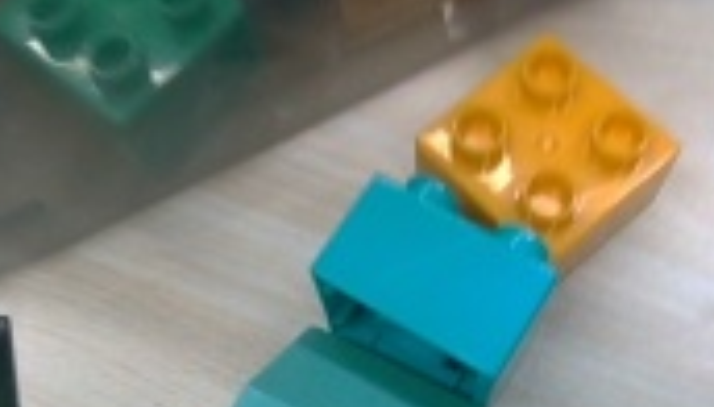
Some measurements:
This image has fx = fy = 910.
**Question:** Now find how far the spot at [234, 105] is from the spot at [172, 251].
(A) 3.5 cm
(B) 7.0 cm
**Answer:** (A) 3.5 cm

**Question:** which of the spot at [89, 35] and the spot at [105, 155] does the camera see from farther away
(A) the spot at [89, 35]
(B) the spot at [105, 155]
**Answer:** (B) the spot at [105, 155]

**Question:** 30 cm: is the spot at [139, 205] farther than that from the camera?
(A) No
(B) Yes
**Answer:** (A) No

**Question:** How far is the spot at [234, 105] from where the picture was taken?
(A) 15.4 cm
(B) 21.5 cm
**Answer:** (A) 15.4 cm

